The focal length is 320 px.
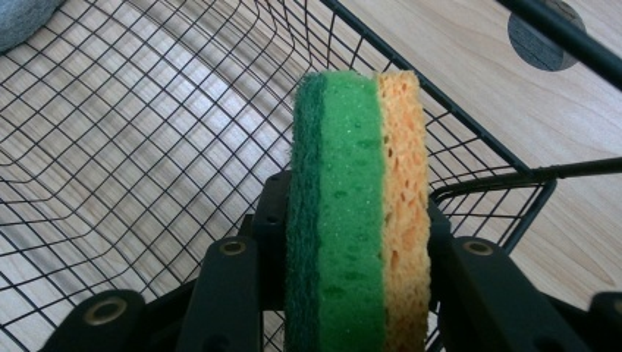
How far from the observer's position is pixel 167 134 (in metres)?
0.169

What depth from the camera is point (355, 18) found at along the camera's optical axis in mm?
101

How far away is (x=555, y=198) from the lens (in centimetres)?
17.7

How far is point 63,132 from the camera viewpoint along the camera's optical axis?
0.163m

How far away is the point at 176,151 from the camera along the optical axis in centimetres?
16.8

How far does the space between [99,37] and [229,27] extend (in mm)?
71

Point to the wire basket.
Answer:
[138, 147]

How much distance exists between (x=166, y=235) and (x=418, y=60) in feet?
0.553

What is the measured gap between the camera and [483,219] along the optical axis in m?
0.172

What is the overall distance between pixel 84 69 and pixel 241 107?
0.088 meters

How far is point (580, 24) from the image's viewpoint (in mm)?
197

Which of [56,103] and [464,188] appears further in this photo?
[56,103]

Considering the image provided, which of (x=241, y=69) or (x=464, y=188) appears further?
(x=241, y=69)

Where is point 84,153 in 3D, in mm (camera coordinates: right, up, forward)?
(-118, 12, 165)

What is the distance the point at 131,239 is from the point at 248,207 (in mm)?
61

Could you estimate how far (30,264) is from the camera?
0.157 meters

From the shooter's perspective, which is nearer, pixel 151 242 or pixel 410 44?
pixel 151 242

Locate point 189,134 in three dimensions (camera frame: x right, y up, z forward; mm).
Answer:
(-64, 22, 169)
